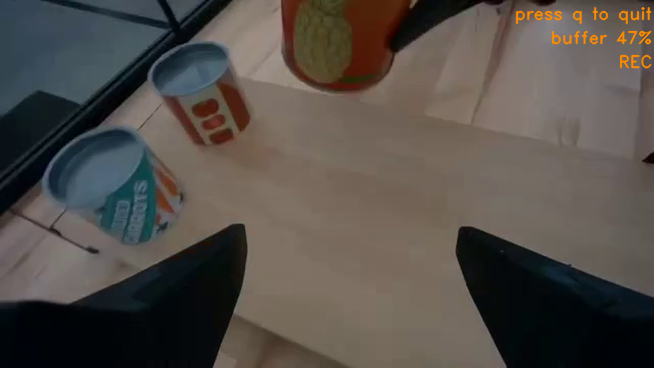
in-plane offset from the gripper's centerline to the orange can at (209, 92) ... Left by 10.0 cm and up by 3.8 cm.
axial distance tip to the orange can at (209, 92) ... 15.9 cm.
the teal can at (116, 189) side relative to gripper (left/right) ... Left.
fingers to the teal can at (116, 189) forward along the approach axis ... 9.3 cm.
